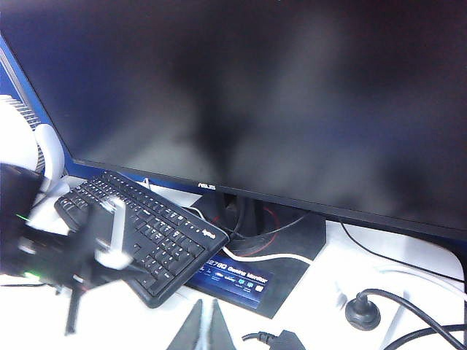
Please say if the black plug at pixel (362, 313) is on the left or right of the tool. Format: JSON Answer: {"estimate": "right"}
Compute the lateral displacement of the monitor at pixel (323, 107) from the center of the fingertips. (in inches) Format: JSON Count right as positive. Answer: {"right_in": 3.2}
Forward distance along the approach axis, fingertips to the monitor at pixel (323, 107), in inches? Format: JSON Answer: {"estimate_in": 8.9}
How should the TCP move vertically in its camera image, up or down, to point straight at the black plug at pixel (362, 313)? Format: JSON Answer: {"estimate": "down"}
How far forward until the jaws are level with the black plug at pixel (362, 313), in inches? Format: JSON Answer: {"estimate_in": 6.9}
